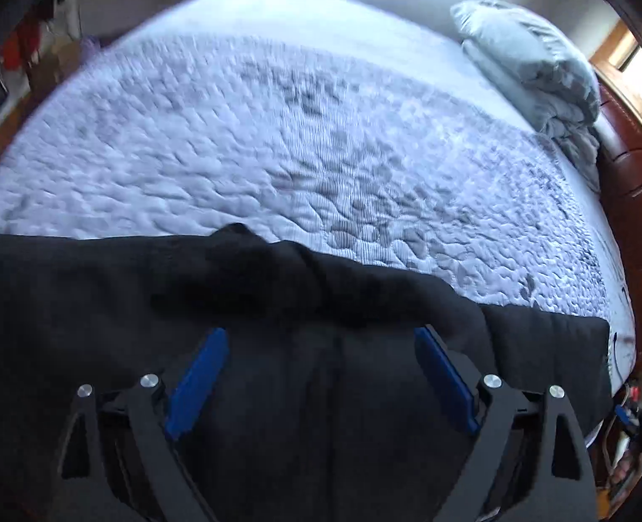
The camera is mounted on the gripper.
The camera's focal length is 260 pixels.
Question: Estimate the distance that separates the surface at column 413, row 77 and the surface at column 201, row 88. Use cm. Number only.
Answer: 40.8

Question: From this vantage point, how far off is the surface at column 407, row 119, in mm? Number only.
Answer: 298

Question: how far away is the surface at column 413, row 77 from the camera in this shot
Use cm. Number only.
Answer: 40.3

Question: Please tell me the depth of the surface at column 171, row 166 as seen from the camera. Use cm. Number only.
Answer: 18.6

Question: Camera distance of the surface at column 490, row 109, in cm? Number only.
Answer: 46.4

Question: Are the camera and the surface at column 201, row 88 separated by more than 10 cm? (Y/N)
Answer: Y

